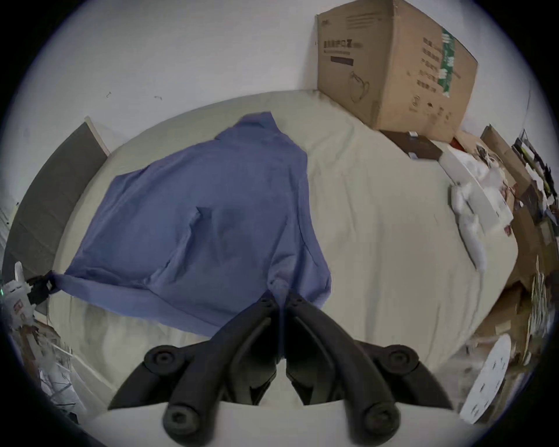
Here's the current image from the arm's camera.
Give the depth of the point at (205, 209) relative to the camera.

Close to 22.5 centimetres.

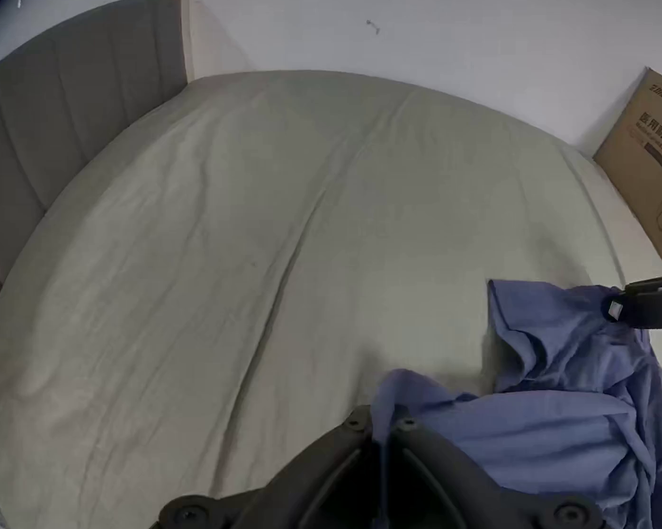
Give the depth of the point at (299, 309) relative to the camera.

Close to 22.2 centimetres.

